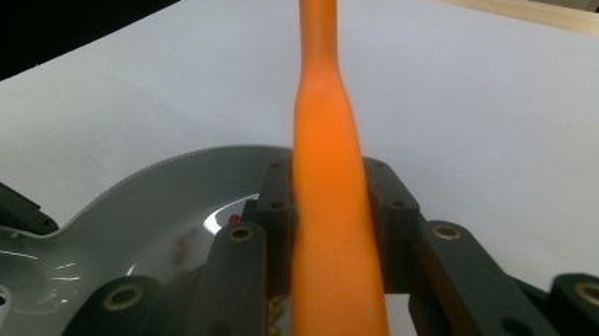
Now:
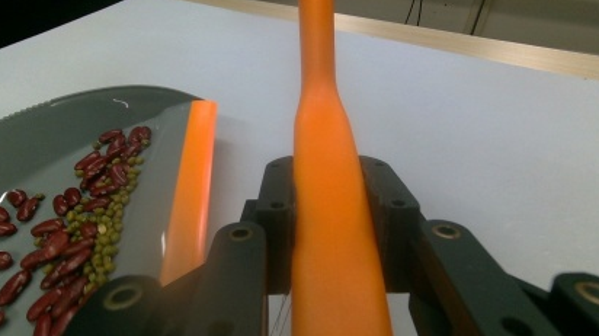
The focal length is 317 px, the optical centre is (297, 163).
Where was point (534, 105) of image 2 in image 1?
out of view
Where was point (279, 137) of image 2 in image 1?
[486, 157]
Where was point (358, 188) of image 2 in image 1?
moved
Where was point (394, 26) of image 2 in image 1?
[572, 13]
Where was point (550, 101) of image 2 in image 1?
out of view
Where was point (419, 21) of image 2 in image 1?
out of view
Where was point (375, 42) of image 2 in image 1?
[569, 37]
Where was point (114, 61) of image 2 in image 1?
[259, 42]
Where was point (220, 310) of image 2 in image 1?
on the gripper
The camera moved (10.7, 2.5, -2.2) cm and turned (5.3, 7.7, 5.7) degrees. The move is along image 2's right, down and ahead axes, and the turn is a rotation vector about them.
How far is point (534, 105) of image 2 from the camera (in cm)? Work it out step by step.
In image 1: out of view, so can't triangulate
Depth ~ 25.3 cm
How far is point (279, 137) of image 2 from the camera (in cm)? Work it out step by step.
In image 1: (486, 157)
Lens distortion: small
With the camera's turn undone = (486, 157) rotated by (-5.3, -7.7, -5.7) degrees = (432, 170)
Parallax in x = 432 - 279 = 153 px
Pixels from centre = 432 - 297 = 135 px
Depth = (focal length * move right - pixels from centre * move ahead) / parallax = (317 * 10.7 - 135 * (-2.2)) / 153 = (3391.9 - (-297)) / 153 = 3688.9 / 153 = 24.1 cm
